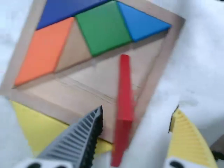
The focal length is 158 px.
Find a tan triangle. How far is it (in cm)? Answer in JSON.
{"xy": [72, 50], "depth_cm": 13.5}
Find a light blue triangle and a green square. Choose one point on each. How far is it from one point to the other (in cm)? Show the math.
Light blue triangle: at (140, 21), depth ≈ 13.6 cm
Green square: at (103, 27), depth ≈ 13.4 cm
Difference across the image ≈ 3.2 cm
Depth difference = 13.6 − 13.4 = 0.2 cm
Straight-line distance = √(difference across the image² + depth difference²) = √(3.2² + 0.2²) = 3.2 cm
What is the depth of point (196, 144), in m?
0.085
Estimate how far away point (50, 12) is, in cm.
13.3
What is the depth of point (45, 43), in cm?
13.4
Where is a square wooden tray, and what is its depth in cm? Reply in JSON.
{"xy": [165, 59], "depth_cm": 14.1}
